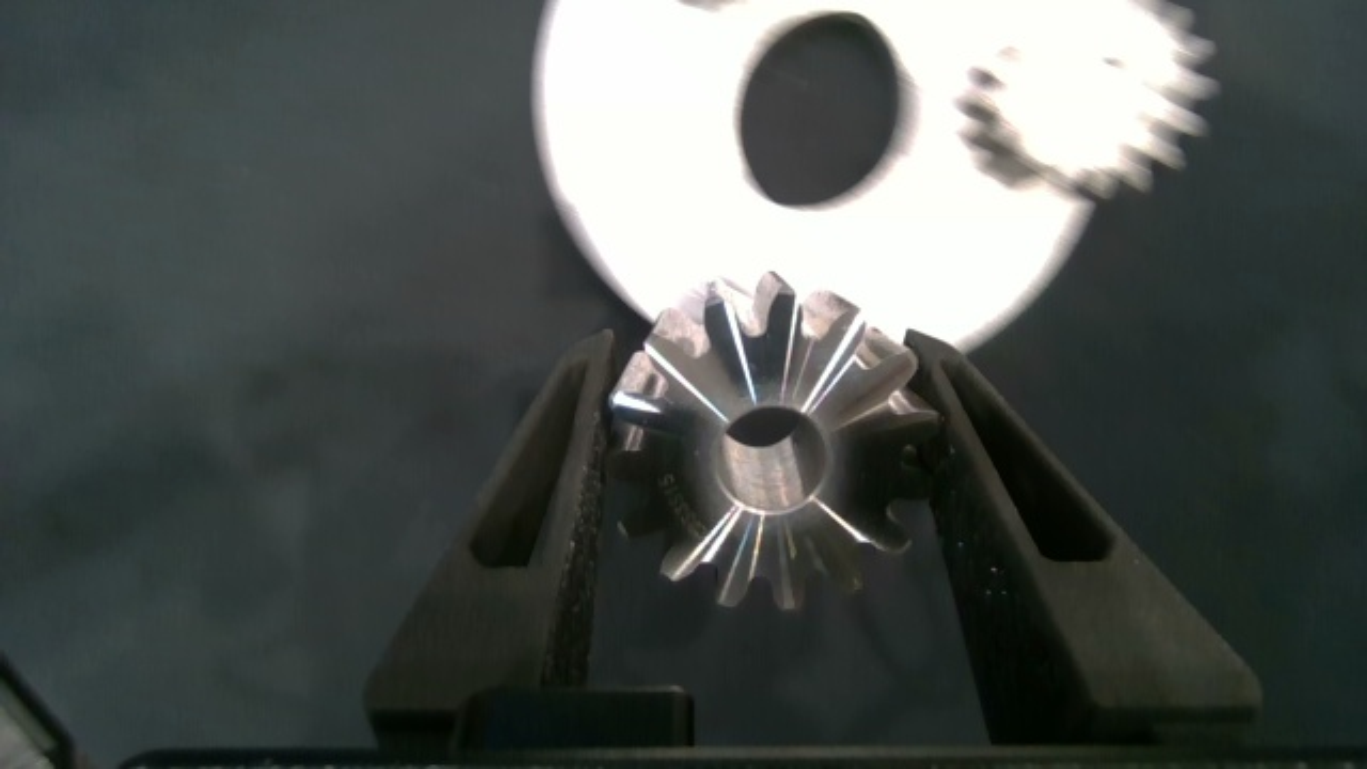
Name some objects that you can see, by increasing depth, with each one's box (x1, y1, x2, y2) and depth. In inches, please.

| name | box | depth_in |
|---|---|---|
| small metal gear | [611, 273, 940, 609] | 4.1 |
| small metal gear | [961, 0, 1217, 197] | 5.7 |
| white round disc | [534, 0, 1091, 348] | 6.7 |

